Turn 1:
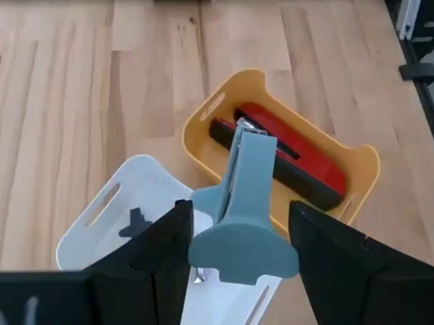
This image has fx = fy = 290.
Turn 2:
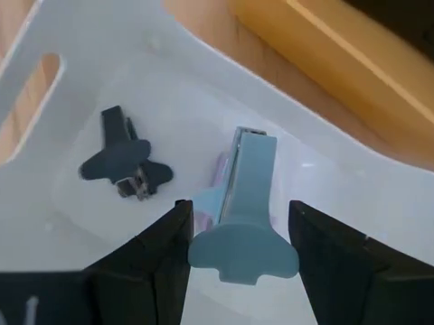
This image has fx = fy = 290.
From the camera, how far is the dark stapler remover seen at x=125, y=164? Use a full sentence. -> The distance between the lens and the dark stapler remover seen at x=125, y=164 is 5.6 inches.
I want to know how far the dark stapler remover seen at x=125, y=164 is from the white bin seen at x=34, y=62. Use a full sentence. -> The direct distance between the dark stapler remover seen at x=125, y=164 and the white bin seen at x=34, y=62 works out to 2.2 inches.
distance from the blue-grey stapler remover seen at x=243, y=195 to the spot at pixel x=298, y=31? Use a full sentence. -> Between the blue-grey stapler remover seen at x=243, y=195 and the spot at pixel x=298, y=31, the distance is 3.1 inches.
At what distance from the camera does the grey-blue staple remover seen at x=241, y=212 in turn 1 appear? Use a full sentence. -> The depth at the grey-blue staple remover seen at x=241, y=212 in turn 1 is 3.9 inches.
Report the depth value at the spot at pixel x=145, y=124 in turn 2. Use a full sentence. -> The distance between the lens and the spot at pixel x=145, y=124 in turn 2 is 7.2 inches.
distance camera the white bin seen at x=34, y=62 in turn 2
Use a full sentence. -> The photo places the white bin seen at x=34, y=62 in turn 2 at a depth of 4.5 inches.
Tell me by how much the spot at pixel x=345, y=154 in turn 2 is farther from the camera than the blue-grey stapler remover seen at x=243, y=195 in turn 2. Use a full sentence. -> The depth offset of the spot at pixel x=345, y=154 in turn 2 relative to the blue-grey stapler remover seen at x=243, y=195 in turn 2 is 2.9 inches.
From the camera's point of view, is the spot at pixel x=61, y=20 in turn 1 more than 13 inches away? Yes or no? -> yes
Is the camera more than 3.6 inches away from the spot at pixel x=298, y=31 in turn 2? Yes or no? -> yes
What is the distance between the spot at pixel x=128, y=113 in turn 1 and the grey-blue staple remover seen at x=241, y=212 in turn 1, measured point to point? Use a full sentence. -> Between the spot at pixel x=128, y=113 in turn 1 and the grey-blue staple remover seen at x=241, y=212 in turn 1, the distance is 14.0 inches.
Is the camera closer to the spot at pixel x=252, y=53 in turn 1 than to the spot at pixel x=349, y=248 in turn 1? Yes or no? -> no
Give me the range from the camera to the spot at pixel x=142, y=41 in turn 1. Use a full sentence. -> The spot at pixel x=142, y=41 in turn 1 has a depth from the camera of 18.2 inches.
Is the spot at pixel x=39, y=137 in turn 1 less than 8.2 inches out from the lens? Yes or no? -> no
